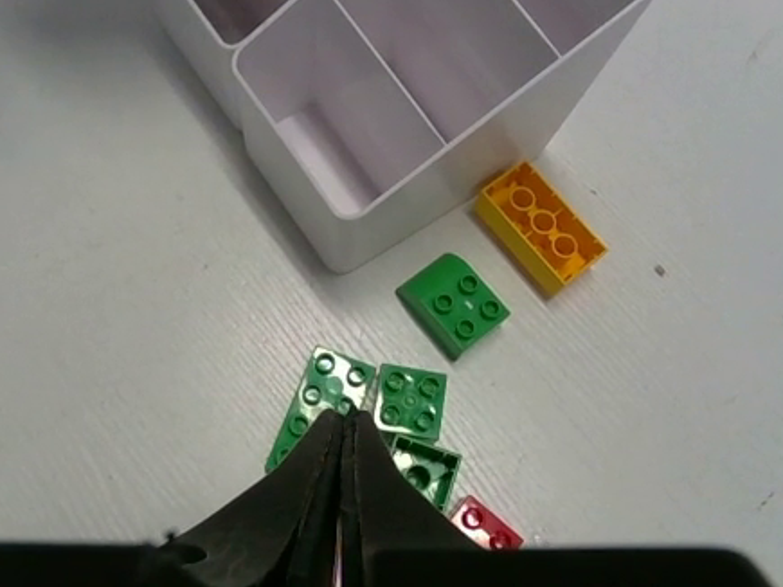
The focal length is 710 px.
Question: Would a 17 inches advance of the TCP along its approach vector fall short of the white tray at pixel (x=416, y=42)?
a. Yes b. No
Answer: b

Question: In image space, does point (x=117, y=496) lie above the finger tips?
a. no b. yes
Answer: a

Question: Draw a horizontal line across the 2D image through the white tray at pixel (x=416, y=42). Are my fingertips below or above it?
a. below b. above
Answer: a

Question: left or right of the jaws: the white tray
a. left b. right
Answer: b

